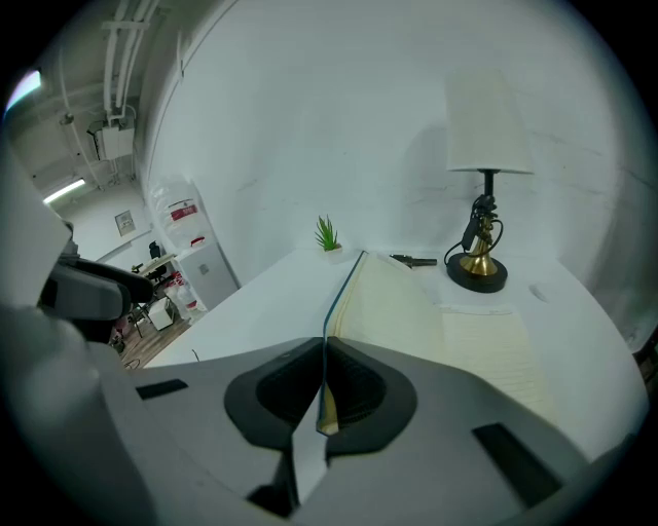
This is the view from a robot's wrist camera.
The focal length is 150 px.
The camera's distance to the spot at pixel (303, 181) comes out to 465 millimeters.
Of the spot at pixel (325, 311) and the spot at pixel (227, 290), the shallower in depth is the spot at pixel (325, 311).
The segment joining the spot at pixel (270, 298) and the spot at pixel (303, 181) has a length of 368 millimeters.
